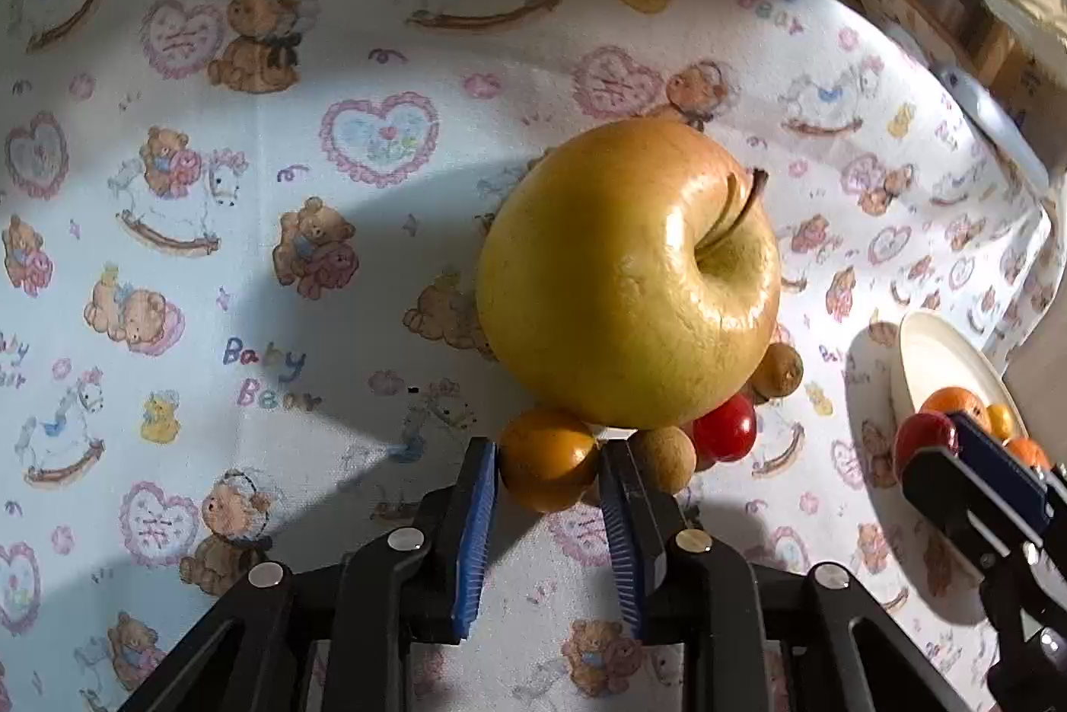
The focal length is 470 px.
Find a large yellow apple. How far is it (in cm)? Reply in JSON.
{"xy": [631, 278], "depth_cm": 9.8}
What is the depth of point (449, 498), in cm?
9.8
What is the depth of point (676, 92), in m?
0.130
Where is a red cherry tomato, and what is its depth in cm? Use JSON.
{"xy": [724, 432], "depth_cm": 14.4}
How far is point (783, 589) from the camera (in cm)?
6.8
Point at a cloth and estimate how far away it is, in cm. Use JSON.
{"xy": [263, 353], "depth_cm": 13.2}
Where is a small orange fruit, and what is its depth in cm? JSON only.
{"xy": [546, 449], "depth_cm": 11.5}
